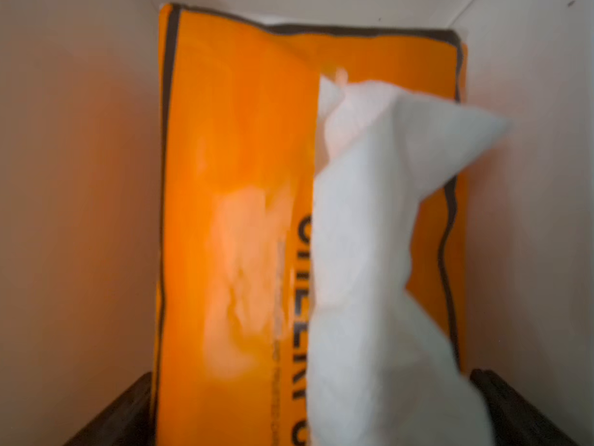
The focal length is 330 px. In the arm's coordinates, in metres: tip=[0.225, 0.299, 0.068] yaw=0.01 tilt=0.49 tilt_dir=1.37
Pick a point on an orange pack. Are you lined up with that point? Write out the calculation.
Orange pack: pixel (232, 219)
Spot straight below the gripper: (315, 389)
Gap right in the picture ≈ -0.022 m
Gap up in the picture ≈ 0.046 m
Picture right, in the arm's axes = (cos(yaw), sin(yaw)) = (cos(0.01), sin(0.01)) = (1.000, 0.010)
Picture up, in the arm's axes = (-sin(yaw), cos(yaw)) = (-0.010, 1.000)
Move = gap right × picture right + gap up × picture up = -0.022 × (1.000, 0.010) + 0.046 × (-0.010, 1.000) = (-0.022, 0.046) m
Goal = tip + move = (0.225, 0.299) + (-0.022, 0.046) = (0.203, 0.345) m
Length of the move = √((-0.022)² + 0.046²) = 0.051 m
Lined up (within 0.02 m)? 0.051 ≥ 0.02, so no
